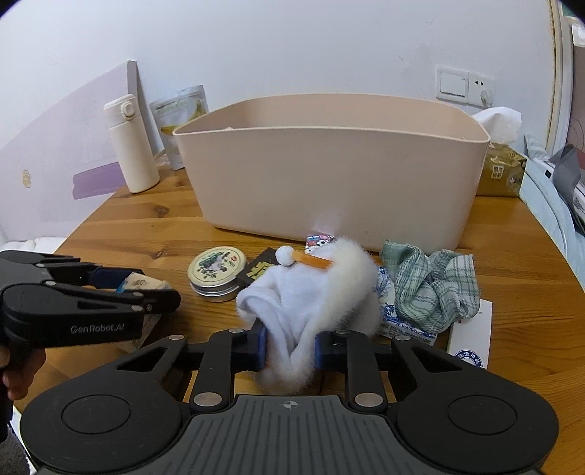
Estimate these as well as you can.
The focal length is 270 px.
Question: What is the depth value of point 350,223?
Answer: 22.2 centimetres

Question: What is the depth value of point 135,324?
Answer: 13.7 centimetres

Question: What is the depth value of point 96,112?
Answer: 58.2 centimetres

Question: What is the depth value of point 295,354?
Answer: 11.1 centimetres

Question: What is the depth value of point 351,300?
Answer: 11.3 centimetres

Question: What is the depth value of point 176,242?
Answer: 29.9 centimetres

